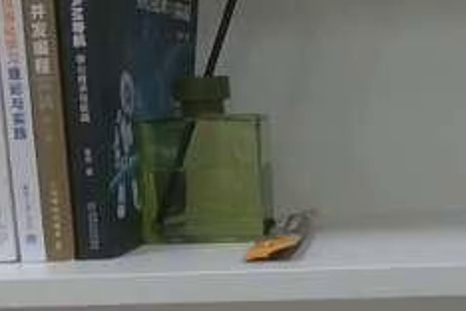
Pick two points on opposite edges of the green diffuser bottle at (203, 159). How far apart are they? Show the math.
True span ≈ 9.0 cm
Edge pixels: (141, 163), (266, 156)
Apparent span = √((266 - 141)² + (163 - 156)²) = 125 px
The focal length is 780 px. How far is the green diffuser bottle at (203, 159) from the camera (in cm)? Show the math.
Distance from the camera = focal length × true span / apparent span = 780 × 9.0 / 125 = 56.2 cm
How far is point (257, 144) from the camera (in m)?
0.54
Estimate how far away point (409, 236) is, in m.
0.54
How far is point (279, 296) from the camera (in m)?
0.45
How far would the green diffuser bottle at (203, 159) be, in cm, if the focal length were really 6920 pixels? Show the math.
Distance from the camera = focal length × true span / apparent span = 6920 × 9.0 / 125 = 498.2 cm
